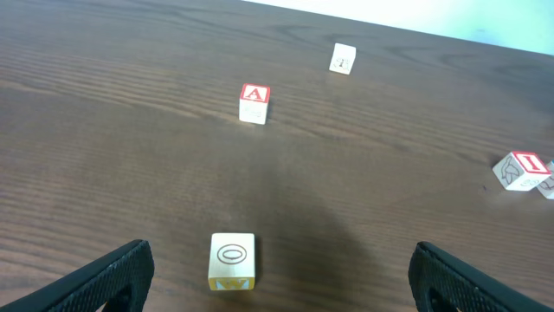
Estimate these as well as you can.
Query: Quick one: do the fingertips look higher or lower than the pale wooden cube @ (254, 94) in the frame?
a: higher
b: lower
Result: b
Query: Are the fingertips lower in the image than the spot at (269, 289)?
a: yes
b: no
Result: b
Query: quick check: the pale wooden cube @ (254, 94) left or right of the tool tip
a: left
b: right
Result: a
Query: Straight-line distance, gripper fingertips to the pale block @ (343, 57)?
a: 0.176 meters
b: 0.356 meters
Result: b
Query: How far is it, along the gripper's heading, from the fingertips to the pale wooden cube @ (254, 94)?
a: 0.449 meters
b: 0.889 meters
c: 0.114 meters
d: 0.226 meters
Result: d
